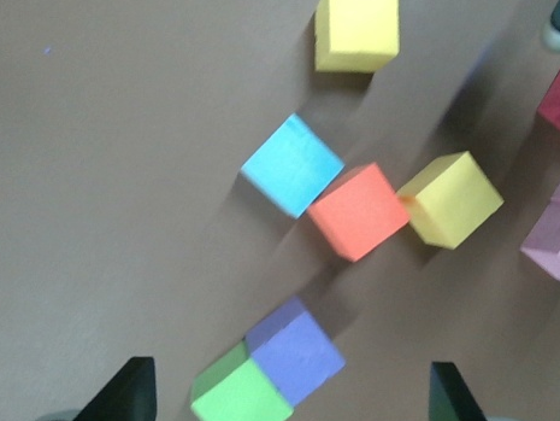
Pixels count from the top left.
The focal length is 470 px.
- Tell me whether the jaws would still fall short of the green cube at (240,405) once pushed 20 inches along their axis. True or false?
- false
- The yellow block at (358,11): left or right of the hand?
- right
- The red block at (358,212) left of the gripper? True or false?
- false
- For the fingers to point straight at the green cube at (240,405), how much horizontal and vertical travel is needed? Roughly is fine.
- left by 2 inches, down by 5 inches
- How far must I push the gripper forward so the fingertips line up with the red block at (358,212)? Roughly is fine.
- approximately 9 inches
- quick check: the purple cube at (293,351) left or right of the tool tip
- left
- If we only count the gripper's forward direction, how far is the yellow block at (358,11) from the fingertips? Roughly is fine.
- approximately 10 inches
- how far do the fingers have to go forward to get to the purple cube at (293,351)
Roughly is fine.
- approximately 8 inches
